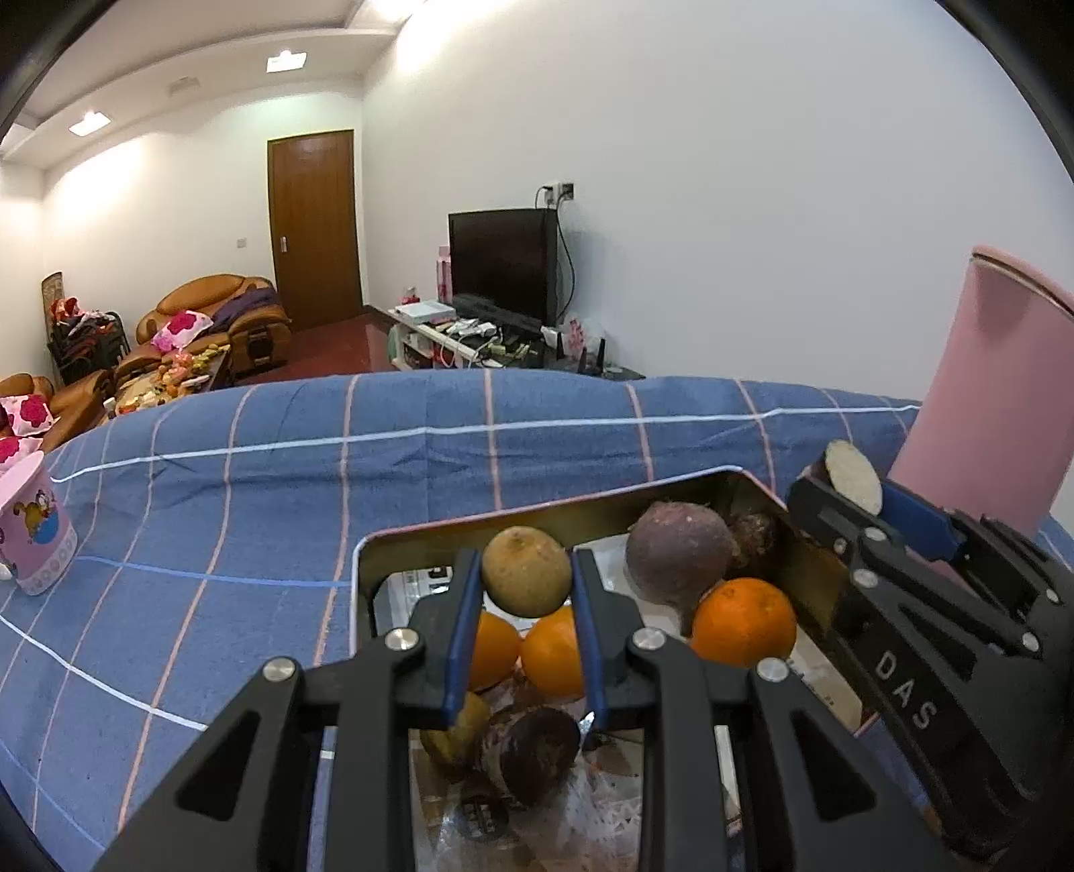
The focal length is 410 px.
can see the round brownish fruit = Yes
dull purple round fruit (x, y) = (678, 557)
